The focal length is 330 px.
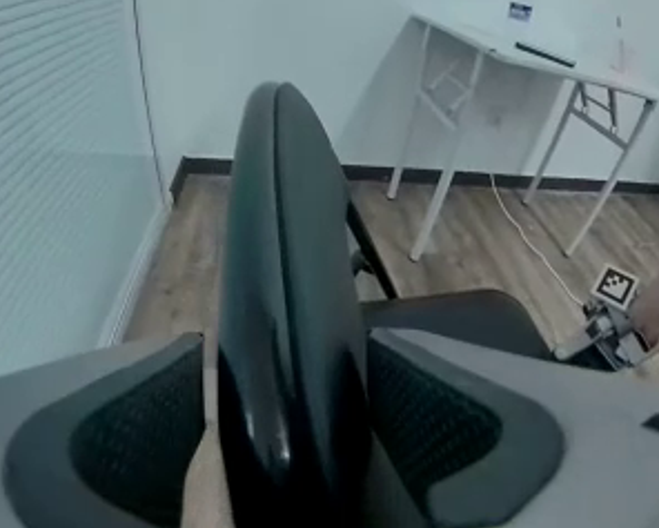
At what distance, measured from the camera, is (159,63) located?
3.184 ft

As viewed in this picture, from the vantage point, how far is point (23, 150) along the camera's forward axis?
0.40m

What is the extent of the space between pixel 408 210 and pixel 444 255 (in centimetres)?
26.4

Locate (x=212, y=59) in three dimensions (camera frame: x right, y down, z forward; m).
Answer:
(-0.417, -0.721, 0.999)

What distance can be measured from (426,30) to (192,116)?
3.193ft

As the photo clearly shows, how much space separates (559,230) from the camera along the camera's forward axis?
4.909ft

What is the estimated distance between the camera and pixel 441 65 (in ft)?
3.40

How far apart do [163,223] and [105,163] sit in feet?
1.52

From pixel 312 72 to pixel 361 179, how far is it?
54.9 cm

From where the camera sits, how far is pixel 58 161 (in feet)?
1.64

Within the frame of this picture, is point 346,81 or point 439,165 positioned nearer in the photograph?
point 346,81

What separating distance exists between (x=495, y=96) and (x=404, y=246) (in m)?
0.78

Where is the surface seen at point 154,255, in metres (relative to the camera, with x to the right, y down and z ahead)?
(-0.589, -0.009, 1.064)

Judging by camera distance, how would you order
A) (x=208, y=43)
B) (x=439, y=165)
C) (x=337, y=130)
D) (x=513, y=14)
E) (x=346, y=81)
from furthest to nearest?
(x=439, y=165) > (x=337, y=130) > (x=346, y=81) > (x=208, y=43) > (x=513, y=14)

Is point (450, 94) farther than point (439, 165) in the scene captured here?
No

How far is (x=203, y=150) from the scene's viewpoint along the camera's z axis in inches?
50.33

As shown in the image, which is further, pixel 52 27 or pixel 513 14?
pixel 513 14

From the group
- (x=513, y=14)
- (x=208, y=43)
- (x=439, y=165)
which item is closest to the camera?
(x=513, y=14)

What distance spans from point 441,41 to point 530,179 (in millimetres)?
1006

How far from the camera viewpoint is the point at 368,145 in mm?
1372

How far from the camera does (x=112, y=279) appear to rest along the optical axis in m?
0.79

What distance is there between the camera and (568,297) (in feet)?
4.06

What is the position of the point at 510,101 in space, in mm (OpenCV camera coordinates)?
(836, -679, 1305)
